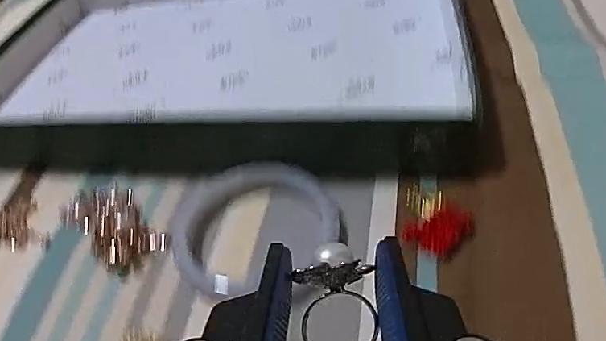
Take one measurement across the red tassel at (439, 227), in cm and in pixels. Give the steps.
Actual size ≈ 2.2 cm
Edges: (420, 248), (459, 208)
Apparent size = √((459 - 420)² + (248 - 208)²) = 56 px
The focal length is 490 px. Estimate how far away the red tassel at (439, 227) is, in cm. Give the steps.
Depth = focal length · actual size / apparent size = 490 · 2.2 / 56 = 19.2 cm
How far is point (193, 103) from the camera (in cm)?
28.2
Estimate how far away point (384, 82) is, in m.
0.279
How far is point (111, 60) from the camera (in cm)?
33.7
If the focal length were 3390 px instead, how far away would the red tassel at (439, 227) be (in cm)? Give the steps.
Depth = focal length · actual size / apparent size = 3390 · 2.2 / 56 = 133.2 cm
